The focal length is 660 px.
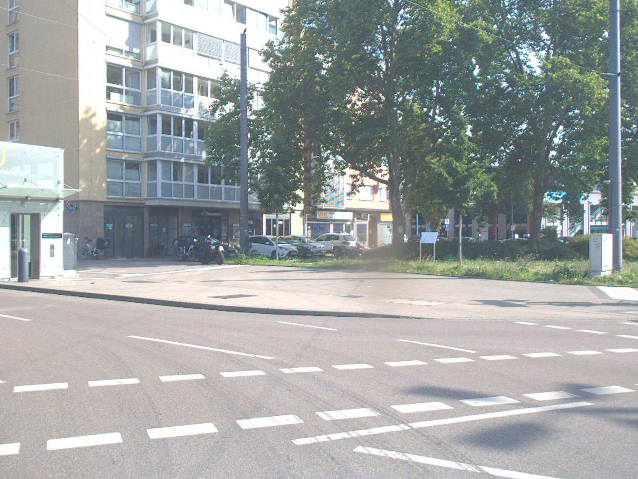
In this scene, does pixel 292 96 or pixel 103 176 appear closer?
pixel 292 96

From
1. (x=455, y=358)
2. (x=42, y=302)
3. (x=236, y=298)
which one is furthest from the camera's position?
(x=236, y=298)

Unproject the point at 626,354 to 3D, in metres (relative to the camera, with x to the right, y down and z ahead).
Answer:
(3.52, 1.25, 7.63)

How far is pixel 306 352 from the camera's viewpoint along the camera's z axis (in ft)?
24.2

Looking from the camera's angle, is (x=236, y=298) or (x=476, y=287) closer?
(x=236, y=298)

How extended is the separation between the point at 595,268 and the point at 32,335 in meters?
17.2

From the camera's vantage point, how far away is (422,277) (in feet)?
63.3

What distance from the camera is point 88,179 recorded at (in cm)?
3759

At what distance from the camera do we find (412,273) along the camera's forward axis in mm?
20567

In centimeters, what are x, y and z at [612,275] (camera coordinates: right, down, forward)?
(861, 101, 1953)

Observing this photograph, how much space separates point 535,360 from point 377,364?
1.82 m

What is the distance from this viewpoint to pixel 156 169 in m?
40.0

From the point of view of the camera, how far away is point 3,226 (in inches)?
825

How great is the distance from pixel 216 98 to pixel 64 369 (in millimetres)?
32143

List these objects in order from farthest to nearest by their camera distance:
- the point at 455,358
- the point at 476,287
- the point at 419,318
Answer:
the point at 476,287 → the point at 419,318 → the point at 455,358

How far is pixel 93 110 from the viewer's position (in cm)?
3780

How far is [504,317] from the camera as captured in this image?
437 inches

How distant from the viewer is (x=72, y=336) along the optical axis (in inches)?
332

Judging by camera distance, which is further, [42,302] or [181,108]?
[181,108]

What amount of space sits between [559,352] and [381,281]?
10.8 meters

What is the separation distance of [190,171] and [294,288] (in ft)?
92.1

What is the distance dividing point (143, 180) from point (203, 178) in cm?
399

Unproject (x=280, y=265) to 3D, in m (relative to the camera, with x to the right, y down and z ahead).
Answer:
(-1.41, 0.88, 23.77)
